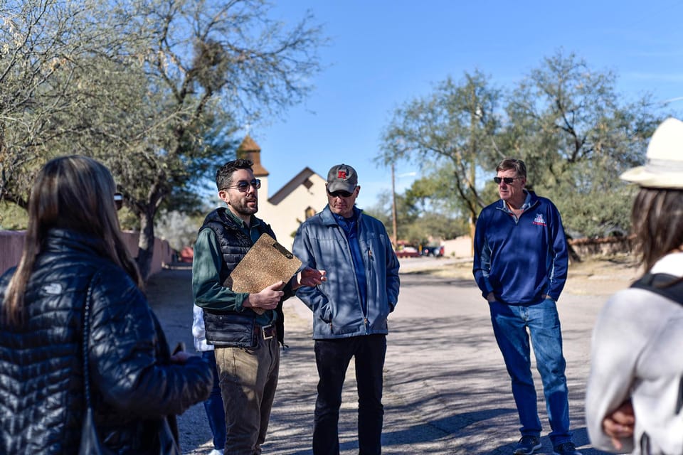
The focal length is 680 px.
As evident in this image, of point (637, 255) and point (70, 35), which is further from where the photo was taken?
point (70, 35)

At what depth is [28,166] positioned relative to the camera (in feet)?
39.9

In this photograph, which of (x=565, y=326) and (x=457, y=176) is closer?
(x=565, y=326)

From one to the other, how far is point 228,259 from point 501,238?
2.34 metres

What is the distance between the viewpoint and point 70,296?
222 cm

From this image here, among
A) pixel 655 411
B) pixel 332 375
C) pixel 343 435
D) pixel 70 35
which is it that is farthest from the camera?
pixel 70 35

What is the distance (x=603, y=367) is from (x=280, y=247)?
98.2 inches

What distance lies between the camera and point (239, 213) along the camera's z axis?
438 cm

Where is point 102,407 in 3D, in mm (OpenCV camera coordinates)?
(-804, 603, 2279)

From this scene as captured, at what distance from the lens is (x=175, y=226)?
71500mm

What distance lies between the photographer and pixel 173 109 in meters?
16.5

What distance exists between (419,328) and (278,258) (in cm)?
938

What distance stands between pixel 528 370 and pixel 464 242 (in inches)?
2451

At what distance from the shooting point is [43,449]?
87.2 inches

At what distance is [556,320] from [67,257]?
395 centimetres

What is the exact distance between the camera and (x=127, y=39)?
38.2ft

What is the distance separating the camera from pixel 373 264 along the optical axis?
15.5 ft

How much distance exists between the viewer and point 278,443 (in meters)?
5.53

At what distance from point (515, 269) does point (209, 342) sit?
8.19 ft

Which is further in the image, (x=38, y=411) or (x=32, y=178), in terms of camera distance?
(x=32, y=178)

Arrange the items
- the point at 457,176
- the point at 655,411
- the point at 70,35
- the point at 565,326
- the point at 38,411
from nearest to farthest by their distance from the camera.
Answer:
the point at 655,411
the point at 38,411
the point at 70,35
the point at 565,326
the point at 457,176

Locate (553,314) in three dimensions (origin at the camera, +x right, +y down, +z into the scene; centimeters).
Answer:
(163, 67, 521)

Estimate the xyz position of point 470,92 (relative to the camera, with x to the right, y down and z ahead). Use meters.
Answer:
(5.75, -6.03, 30.22)
